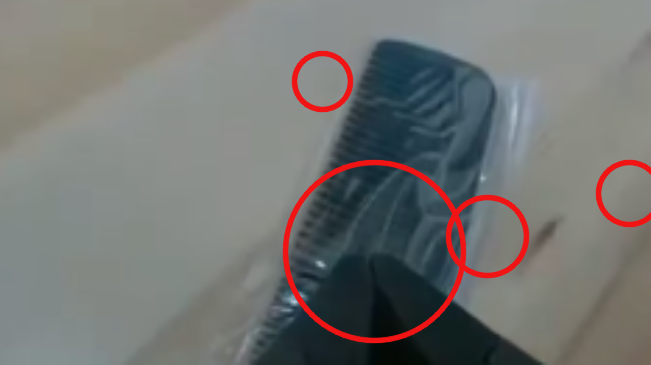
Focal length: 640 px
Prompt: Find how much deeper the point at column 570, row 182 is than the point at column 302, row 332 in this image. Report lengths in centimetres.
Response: 5

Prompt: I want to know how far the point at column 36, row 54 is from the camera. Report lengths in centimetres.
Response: 12

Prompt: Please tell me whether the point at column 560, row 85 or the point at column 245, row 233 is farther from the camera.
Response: point at column 560, row 85

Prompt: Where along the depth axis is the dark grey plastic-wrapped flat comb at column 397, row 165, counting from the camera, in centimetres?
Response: 12

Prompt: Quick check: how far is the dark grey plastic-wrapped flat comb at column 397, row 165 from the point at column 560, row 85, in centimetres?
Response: 5

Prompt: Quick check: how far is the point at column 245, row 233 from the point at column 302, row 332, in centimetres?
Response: 4

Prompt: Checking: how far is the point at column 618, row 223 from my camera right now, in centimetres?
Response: 13

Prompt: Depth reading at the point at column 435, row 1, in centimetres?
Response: 14

